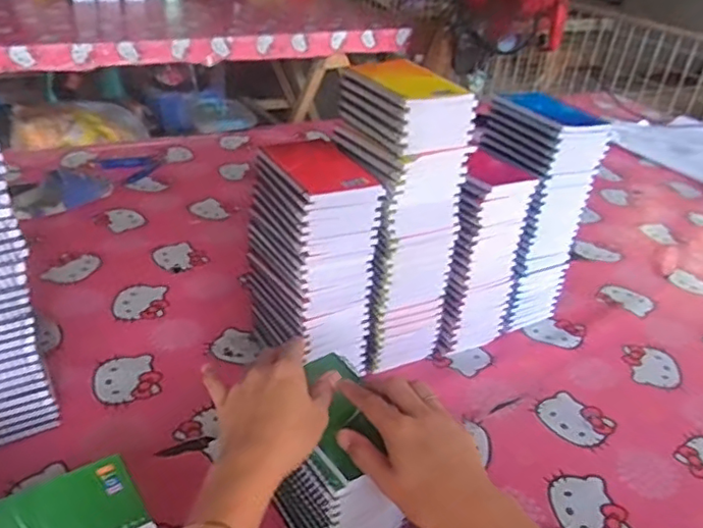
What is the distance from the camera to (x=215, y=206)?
112.3 centimetres

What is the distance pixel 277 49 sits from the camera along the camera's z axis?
2471mm

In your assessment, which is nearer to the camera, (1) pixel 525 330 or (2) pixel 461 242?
(2) pixel 461 242

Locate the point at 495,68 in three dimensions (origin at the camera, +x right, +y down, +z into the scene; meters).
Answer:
(0.613, -0.830, 2.638)

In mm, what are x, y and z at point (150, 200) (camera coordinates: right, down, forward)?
(-365, -115, 1124)

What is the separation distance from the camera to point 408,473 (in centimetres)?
46.0

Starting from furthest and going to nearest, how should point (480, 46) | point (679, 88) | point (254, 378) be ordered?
point (480, 46), point (679, 88), point (254, 378)

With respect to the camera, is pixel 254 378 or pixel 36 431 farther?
pixel 36 431

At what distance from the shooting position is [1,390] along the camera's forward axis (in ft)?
1.978

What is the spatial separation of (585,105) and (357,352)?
158.4cm

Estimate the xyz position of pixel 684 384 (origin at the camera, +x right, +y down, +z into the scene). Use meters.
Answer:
(0.441, 0.160, 0.821)

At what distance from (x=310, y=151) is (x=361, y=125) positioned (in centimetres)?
6.2

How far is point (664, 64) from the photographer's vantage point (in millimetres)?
2057

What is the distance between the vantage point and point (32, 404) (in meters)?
0.629

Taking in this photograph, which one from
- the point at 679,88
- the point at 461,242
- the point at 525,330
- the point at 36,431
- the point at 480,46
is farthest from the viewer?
the point at 480,46

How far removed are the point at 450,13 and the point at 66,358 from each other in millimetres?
2453

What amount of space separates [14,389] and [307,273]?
1.016 ft

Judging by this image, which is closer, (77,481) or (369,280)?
(77,481)

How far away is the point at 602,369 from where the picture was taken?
828mm

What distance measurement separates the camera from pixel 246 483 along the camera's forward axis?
1.382ft

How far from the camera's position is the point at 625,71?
215.4cm

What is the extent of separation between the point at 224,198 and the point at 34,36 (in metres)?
1.686

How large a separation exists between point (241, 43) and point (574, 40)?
126.4 centimetres
